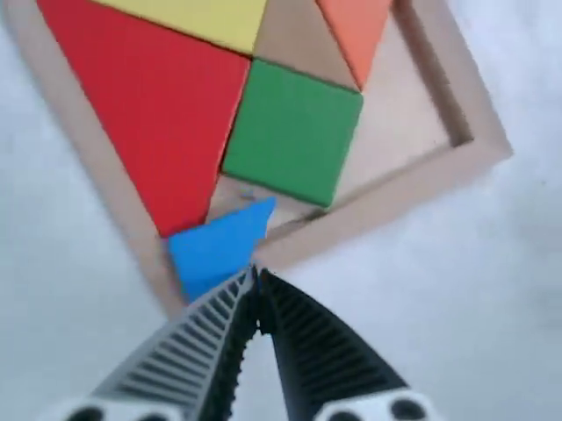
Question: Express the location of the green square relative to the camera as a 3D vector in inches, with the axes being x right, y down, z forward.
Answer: 0.2, -0.9, 4.6

